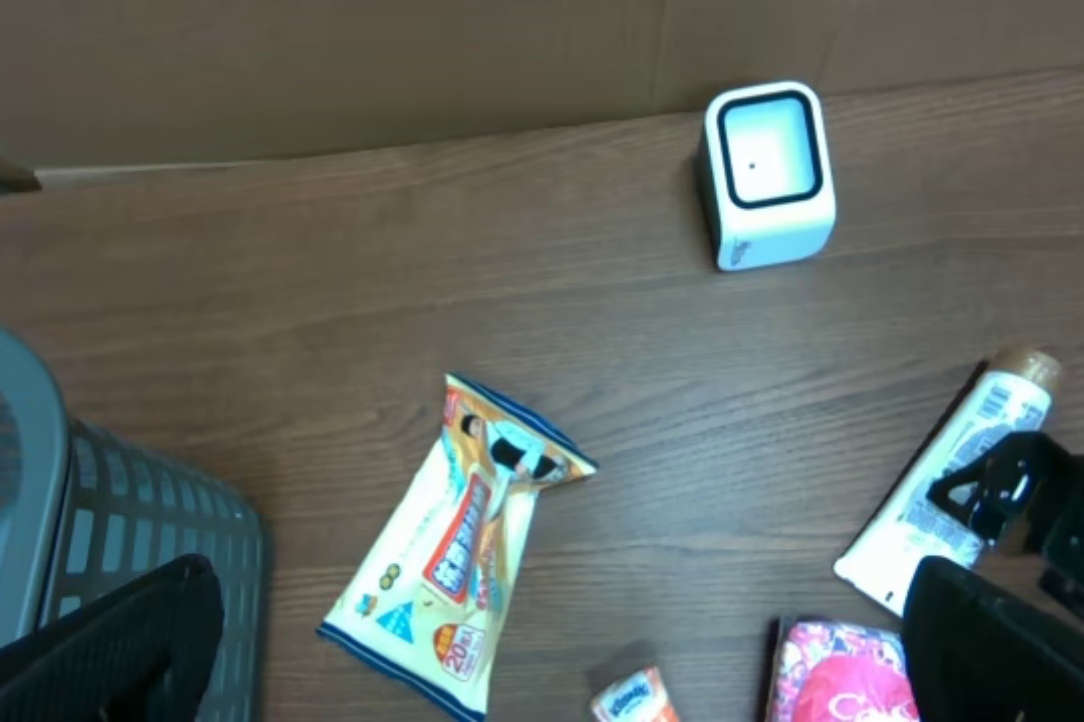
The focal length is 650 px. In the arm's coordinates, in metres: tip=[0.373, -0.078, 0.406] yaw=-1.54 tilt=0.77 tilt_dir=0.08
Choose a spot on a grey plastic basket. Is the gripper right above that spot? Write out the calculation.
Grey plastic basket: at (51, 510)
Going straight down, the gripper lands at: (575, 579)
Gap right in the image ≈ -0.198 m
Gap up in the image ≈ 0.024 m
Image right, in the arm's axes = (cos(yaw), sin(yaw)) = (cos(-1.54), sin(-1.54)) = (0.031, -1.000)
Image up, in the arm's axes = (-sin(yaw), cos(yaw)) = (1.000, 0.031)
Move = gap right * image right + gap up * image up = -0.198 * (0.031, -1.000) + 0.024 * (1.000, 0.031) = (0.018, 0.199) m
Goal = tip + move = (0.373, -0.078) + (0.018, 0.199) = (0.391, 0.121) m
Length of the move = sqrt(0.018^2 + 0.199^2) = 0.200 m
Lined up (within 0.02 m)? 0.200 >= 0.02, so no
